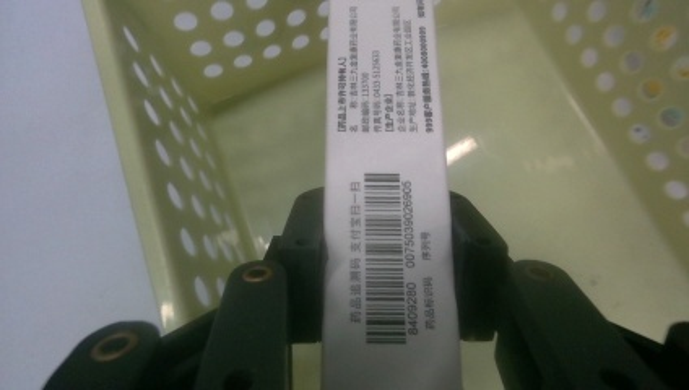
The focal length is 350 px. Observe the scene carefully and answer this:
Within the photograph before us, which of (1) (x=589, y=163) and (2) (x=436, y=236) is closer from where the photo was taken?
(2) (x=436, y=236)

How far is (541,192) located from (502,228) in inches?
1.16

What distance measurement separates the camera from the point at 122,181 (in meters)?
0.187

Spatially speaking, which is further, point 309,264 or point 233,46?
point 233,46

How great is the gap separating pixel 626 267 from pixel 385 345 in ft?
0.535

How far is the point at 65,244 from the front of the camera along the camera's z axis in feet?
0.587

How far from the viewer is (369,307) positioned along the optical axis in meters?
0.080

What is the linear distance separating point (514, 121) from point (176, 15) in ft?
0.571

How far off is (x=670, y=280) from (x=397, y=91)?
0.178 m

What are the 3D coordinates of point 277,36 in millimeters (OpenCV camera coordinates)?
(-33, -78, 173)

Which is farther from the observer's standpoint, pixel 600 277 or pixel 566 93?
pixel 566 93

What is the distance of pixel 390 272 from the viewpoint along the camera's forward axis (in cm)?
8.2

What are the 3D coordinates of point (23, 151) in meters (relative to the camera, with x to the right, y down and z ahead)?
(-0.173, -0.023, 0.189)

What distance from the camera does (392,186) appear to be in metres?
0.088

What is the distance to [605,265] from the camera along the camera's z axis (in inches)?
6.89

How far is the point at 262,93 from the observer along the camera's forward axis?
19.6 centimetres

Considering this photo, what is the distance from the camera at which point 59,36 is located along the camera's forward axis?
204mm

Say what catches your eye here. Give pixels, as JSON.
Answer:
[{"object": "perforated basket wall", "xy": [179, 163]}]
